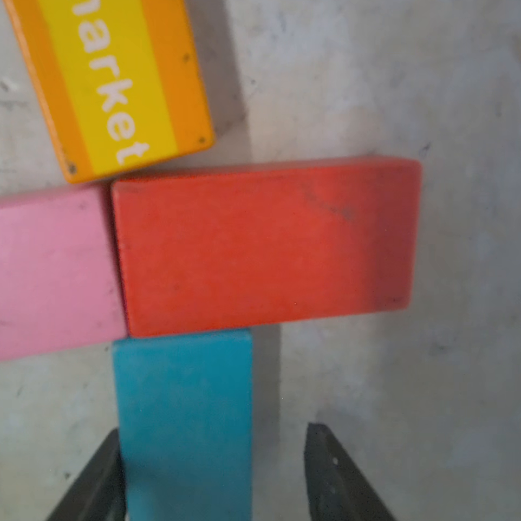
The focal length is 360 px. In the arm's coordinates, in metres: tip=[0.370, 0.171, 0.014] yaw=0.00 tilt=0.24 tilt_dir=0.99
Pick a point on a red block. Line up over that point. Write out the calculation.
Red block: pixel (248, 246)
Where the gripper would land: (225, 427)
Error right in the image ~ 0.002 m
Error up in the image ~ 0.051 m
Image right, in the arm's axes = (cos(yaw), sin(yaw)) = (cos(0.00), sin(0.00)) = (1.000, 0.000)
Image up, in the arm's axes = (-sin(yaw), cos(yaw)) = (0.000, 1.000)
Move = error right * image right + error up * image up = 0.002 * (1.000, 0.000) + 0.051 * (0.000, 1.000) = (0.002, 0.051) m
New position = tip + move = (0.370, 0.171) + (0.002, 0.051) = (0.372, 0.222) m
Length of the move = sqrt(0.002**2 + 0.051**2) = 0.051 m
Lined up already (within 0.02 m)? 0.051 >= 0.02, so no
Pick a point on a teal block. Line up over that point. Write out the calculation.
Teal block: pixel (183, 377)
Where the gripper would land: (225, 427)
Error right in the image ~ -0.011 m
Error up in the image ~ 0.026 m
Image right, in the arm's axes = (cos(yaw), sin(yaw)) = (cos(0.00), sin(0.00)) = (1.000, 0.000)
Image up, in the arm's axes = (-sin(yaw), cos(yaw)) = (0.000, 1.000)
Move = error right * image right + error up * image up = -0.011 * (1.000, 0.000) + 0.026 * (0.000, 1.000) = (-0.011, 0.026) m
New position = tip + move = (0.370, 0.171) + (-0.011, 0.026) = (0.359, 0.197) m
Length of the move = sqrt((-0.011)**2 + 0.026**2) = 0.028 m
Lined up already (within 0.02 m)? 0.028 >= 0.02, so no
